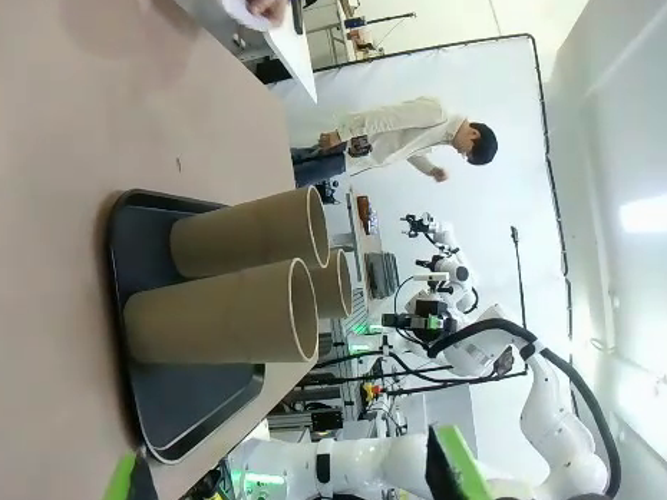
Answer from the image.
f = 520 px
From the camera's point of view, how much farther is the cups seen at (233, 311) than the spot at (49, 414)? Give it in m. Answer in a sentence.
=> The cups seen at (233, 311) are farther by 0.07m.
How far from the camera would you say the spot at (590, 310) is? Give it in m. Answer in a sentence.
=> The camera is 3.81m from the spot at (590, 310).
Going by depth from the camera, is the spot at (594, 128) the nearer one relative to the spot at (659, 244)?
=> No
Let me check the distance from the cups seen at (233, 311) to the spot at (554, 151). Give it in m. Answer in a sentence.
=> It's about 3.94m.
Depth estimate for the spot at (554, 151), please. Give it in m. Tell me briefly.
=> 3.79m, roughly.
